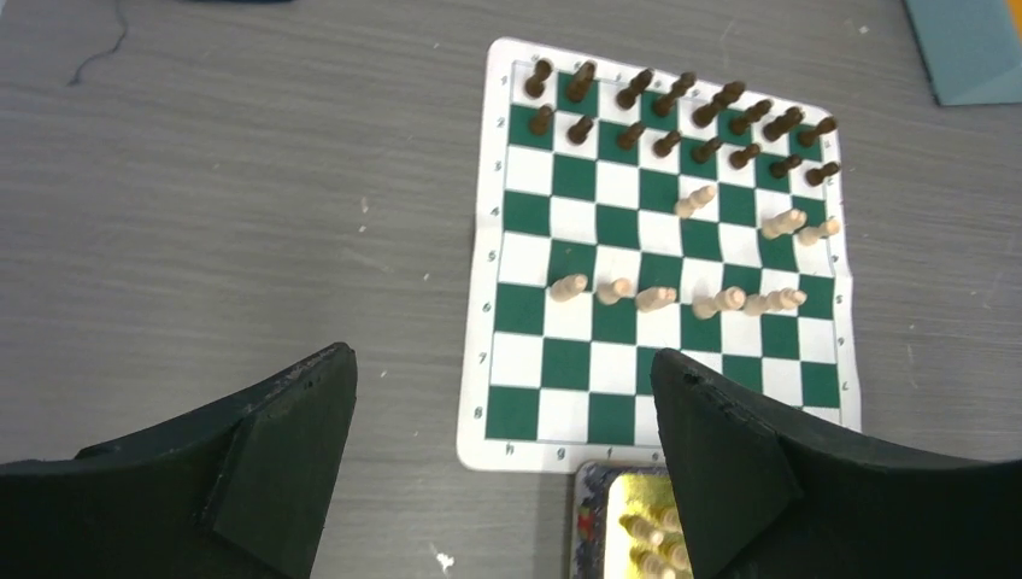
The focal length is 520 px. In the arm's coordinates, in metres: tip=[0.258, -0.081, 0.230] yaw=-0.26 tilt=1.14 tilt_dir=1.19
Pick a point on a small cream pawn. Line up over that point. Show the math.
Small cream pawn: pixel (810, 234)
Spot straight below the gripper: (427, 396)
Offset right in the image ≈ 0.321 m
Offset up in the image ≈ 0.139 m
Image right, in the arm's axes = (cos(yaw), sin(yaw)) = (cos(-0.26), sin(-0.26)) = (0.966, -0.257)
Image up, in the arm's axes = (-sin(yaw), cos(yaw)) = (0.257, 0.966)
Move = offset right × image right + offset up × image up = 0.321 × (0.966, -0.257) + 0.139 × (0.257, 0.966) = (0.346, 0.052) m
New position = tip + move = (0.258, -0.081) + (0.346, 0.052) = (0.604, -0.029) m
Distance to move = √(0.346² + 0.052²) = 0.350 m
Lined up to begin with (within 0.02 m)? 0.350 ≥ 0.02, so no
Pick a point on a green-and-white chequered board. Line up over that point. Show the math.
Green-and-white chequered board: pixel (576, 202)
Spot straight below the gripper: (427, 396)
Offset right in the image ≈ 0.109 m
Offset up in the image ≈ 0.149 m
Image right, in the arm's axes = (cos(yaw), sin(yaw)) = (cos(-0.26), sin(-0.26)) = (0.966, -0.257)
Image up, in the arm's axes = (-sin(yaw), cos(yaw)) = (0.257, 0.966)
Move = offset right × image right + offset up × image up = 0.109 × (0.966, -0.257) + 0.149 × (0.257, 0.966) = (0.144, 0.116) m
New position = tip + move = (0.258, -0.081) + (0.144, 0.116) = (0.402, 0.035) m
Distance to move = √(0.144² + 0.116²) = 0.185 m
Lined up to begin with (within 0.02 m)? 0.185 ≥ 0.02, so no
